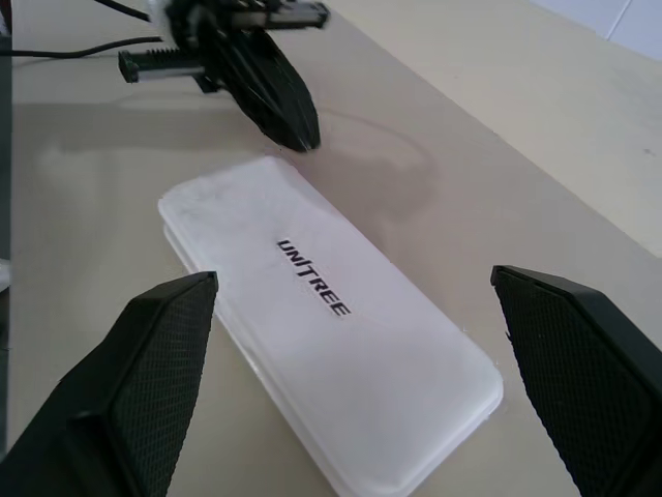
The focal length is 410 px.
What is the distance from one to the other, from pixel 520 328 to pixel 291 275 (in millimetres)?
127

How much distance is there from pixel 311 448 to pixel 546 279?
114mm

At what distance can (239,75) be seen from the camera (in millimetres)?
201

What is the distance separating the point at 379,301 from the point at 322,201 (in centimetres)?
7.5

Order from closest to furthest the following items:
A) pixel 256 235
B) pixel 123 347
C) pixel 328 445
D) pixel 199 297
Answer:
pixel 123 347, pixel 199 297, pixel 328 445, pixel 256 235

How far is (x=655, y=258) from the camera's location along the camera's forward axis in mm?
295

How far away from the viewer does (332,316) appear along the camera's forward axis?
0.188 metres

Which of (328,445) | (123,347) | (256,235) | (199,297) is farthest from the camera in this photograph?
(256,235)

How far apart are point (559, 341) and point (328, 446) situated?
10.5 cm

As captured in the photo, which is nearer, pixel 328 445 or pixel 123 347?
pixel 123 347

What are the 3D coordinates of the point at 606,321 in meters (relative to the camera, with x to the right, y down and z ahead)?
(0.047, 0.012, 0.067)

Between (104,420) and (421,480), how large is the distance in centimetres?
13.4

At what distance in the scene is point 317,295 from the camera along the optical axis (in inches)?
7.66

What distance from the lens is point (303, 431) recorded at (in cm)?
15.9

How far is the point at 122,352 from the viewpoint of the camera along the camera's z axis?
63mm

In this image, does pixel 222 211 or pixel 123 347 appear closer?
pixel 123 347

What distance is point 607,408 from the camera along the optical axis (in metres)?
0.063

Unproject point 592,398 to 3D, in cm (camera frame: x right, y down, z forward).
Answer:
(4.4, 2.4, 6.6)

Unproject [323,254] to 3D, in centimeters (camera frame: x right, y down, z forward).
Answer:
(-0.1, 0.3, 21.2)

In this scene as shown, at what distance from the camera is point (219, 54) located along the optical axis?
0.667ft

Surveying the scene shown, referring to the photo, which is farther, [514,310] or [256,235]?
[256,235]

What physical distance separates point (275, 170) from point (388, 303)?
0.113 m

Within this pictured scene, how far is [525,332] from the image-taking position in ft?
0.286
